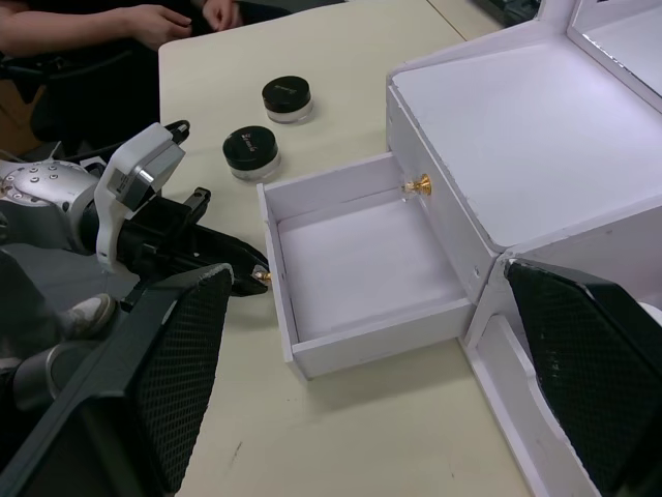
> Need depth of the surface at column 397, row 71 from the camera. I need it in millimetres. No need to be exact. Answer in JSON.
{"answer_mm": 279}
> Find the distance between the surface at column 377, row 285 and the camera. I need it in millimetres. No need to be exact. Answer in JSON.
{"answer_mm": 305}
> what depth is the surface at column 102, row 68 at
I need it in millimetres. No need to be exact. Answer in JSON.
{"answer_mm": 894}
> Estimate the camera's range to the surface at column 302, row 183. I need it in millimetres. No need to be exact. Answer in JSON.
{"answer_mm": 315}
